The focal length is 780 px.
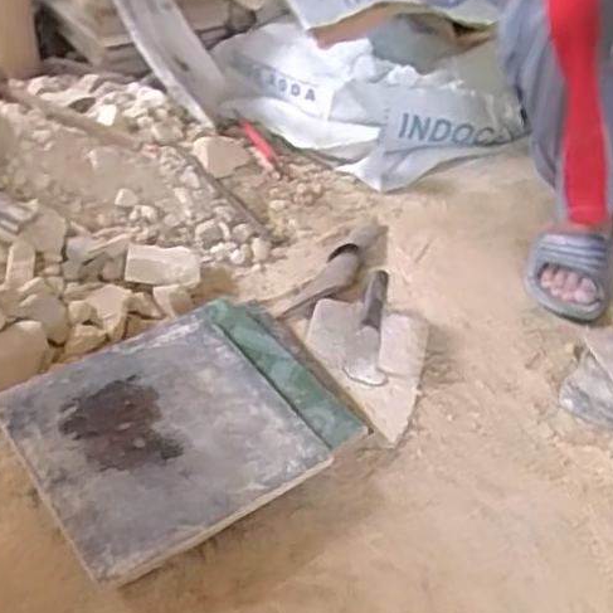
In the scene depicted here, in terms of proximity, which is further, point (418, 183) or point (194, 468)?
point (418, 183)

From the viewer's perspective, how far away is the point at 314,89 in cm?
128.1

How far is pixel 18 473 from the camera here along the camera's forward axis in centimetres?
77.6

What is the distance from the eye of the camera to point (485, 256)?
112.9 cm

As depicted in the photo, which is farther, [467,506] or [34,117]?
[34,117]

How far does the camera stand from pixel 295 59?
1.31 m

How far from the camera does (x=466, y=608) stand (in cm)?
68.5

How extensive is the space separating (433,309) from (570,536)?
0.37m

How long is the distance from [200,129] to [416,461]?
2.291 ft

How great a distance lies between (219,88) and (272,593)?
971mm

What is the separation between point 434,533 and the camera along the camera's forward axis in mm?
754

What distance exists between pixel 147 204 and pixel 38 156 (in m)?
0.16

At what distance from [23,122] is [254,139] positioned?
39.9 cm

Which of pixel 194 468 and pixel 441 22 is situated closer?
pixel 194 468

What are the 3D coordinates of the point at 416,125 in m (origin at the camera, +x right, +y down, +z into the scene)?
(0.183, -0.303, 1.309)

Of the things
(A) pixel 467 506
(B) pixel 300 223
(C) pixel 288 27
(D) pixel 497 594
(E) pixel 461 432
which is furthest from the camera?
(C) pixel 288 27

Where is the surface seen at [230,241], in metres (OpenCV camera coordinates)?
(-0.107, -0.092, 1.104)

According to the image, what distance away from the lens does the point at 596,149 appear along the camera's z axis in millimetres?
958

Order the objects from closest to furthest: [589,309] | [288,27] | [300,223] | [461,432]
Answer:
[461,432]
[589,309]
[300,223]
[288,27]

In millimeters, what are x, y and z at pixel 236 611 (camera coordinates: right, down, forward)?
(-62, 270, 686)

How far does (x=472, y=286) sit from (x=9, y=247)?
1.972ft

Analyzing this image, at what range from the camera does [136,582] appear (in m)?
0.69

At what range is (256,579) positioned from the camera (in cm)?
71.1
